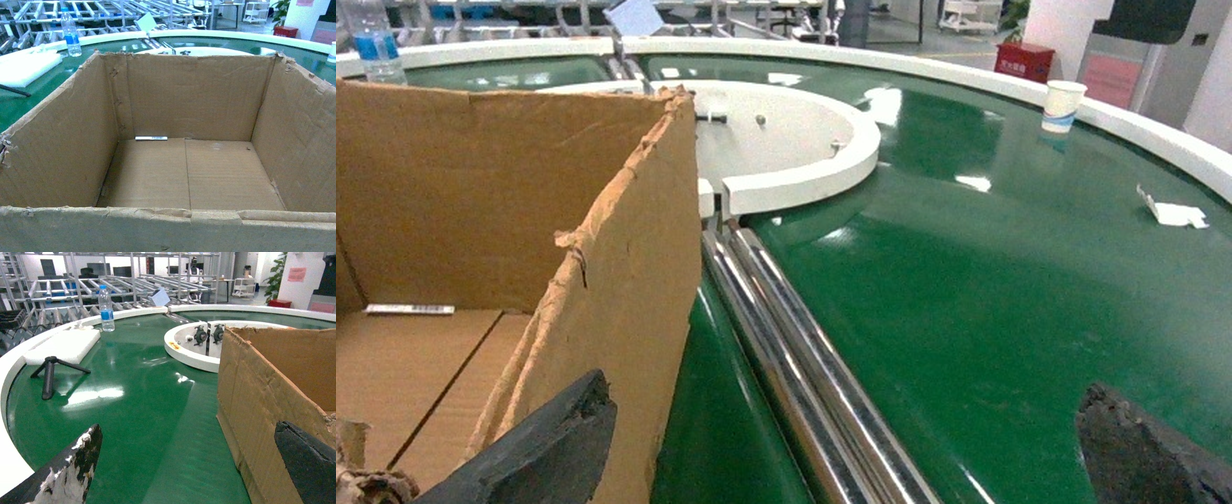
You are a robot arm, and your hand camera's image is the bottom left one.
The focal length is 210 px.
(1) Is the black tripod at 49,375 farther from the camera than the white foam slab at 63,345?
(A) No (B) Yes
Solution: A
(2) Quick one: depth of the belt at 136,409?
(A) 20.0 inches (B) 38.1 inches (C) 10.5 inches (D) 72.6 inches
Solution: A
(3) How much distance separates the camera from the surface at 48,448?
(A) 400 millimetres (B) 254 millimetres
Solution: A
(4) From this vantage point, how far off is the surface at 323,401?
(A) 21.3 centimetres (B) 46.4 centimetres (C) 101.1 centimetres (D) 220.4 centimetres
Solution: B
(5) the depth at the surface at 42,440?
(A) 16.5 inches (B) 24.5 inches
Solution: A
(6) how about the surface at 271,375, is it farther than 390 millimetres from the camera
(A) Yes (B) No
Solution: B
